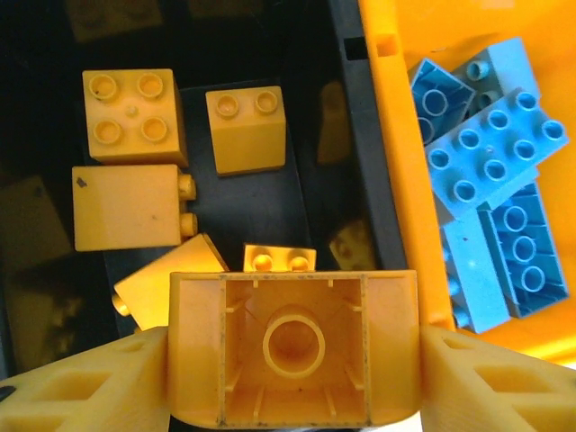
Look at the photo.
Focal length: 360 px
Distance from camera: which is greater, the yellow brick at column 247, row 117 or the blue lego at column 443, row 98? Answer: the blue lego
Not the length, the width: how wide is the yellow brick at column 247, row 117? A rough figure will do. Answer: approximately 3 centimetres
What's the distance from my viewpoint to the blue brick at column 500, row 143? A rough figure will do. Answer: approximately 15 centimetres
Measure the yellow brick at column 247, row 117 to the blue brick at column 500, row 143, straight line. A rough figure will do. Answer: approximately 11 centimetres
